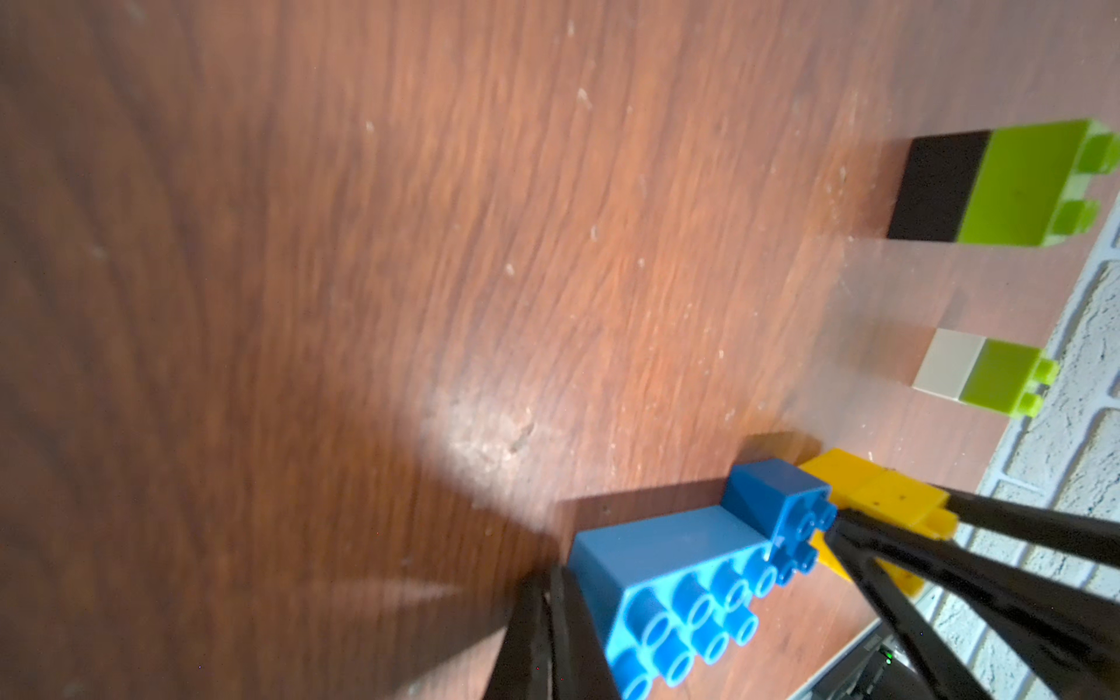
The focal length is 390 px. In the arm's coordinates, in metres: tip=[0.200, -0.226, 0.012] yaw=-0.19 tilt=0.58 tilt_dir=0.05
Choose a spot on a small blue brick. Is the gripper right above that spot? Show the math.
Small blue brick: at (776, 497)
Spot straight below the gripper: (554, 575)
Error right in the image ~ 0.069 m
Error up in the image ~ 0.002 m
Image right, in the arm's axes = (cos(yaw), sin(yaw)) = (cos(-0.19), sin(-0.19)) = (0.982, -0.189)
Image up, in the arm's axes = (-sin(yaw), cos(yaw)) = (0.189, 0.982)
Move = error right * image right + error up * image up = 0.069 * (0.982, -0.189) + 0.002 * (0.189, 0.982) = (0.068, -0.011) m
New position = tip + move = (0.200, -0.226) + (0.068, -0.011) = (0.268, -0.237) m
Length of the move = sqrt(0.068**2 + (-0.011)**2) = 0.069 m
Lined up (within 0.02 m)? 0.069 >= 0.02, so no
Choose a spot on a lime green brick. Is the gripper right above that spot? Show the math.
Lime green brick: at (1012, 368)
Spot straight below the gripper: (554, 575)
Error right in the image ~ 0.228 m
Error up in the image ~ 0.013 m
Image right, in the arm's axes = (cos(yaw), sin(yaw)) = (cos(-0.19), sin(-0.19)) = (0.982, -0.189)
Image up, in the arm's axes = (-sin(yaw), cos(yaw)) = (0.189, 0.982)
Move = error right * image right + error up * image up = 0.228 * (0.982, -0.189) + 0.013 * (0.189, 0.982) = (0.226, -0.030) m
New position = tip + move = (0.200, -0.226) + (0.226, -0.030) = (0.426, -0.256) m
Length of the move = sqrt(0.226**2 + (-0.030)**2) = 0.228 m
Lined up (within 0.02 m)? 0.228 >= 0.02, so no
